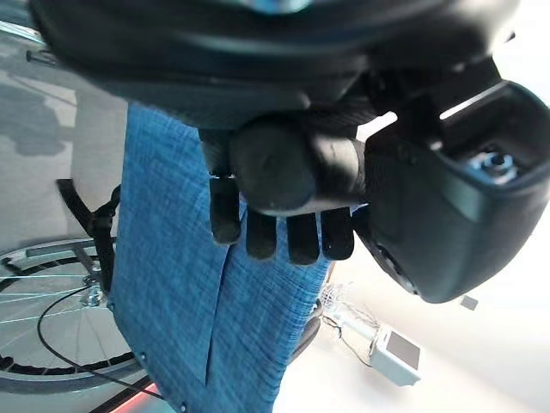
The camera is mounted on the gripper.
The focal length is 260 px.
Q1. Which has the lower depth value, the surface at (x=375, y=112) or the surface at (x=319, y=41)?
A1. surface at (x=319, y=41)

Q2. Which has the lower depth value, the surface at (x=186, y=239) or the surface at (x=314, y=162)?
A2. surface at (x=314, y=162)

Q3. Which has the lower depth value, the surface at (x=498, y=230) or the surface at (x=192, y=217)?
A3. surface at (x=498, y=230)

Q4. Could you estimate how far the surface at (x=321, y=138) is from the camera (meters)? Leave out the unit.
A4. 0.071

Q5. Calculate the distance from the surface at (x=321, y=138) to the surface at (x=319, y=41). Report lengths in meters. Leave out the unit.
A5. 0.026

